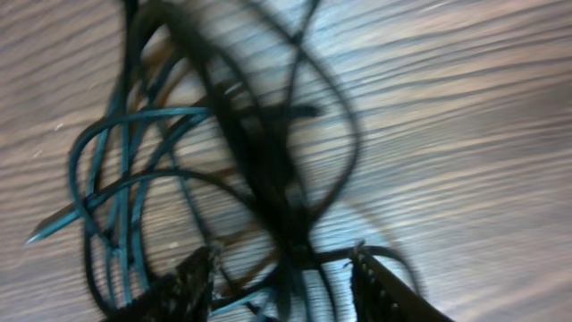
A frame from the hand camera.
The image puts the point at (x=147, y=224) at a depth of 0.16 m.
The image puts the point at (x=543, y=171) at a depth of 0.16 m.
The image puts the point at (x=517, y=75) at a depth of 0.15 m.
The image puts the point at (x=521, y=285) at a depth of 0.17 m.
The image puts the point at (x=312, y=245) at a depth of 0.17 m.
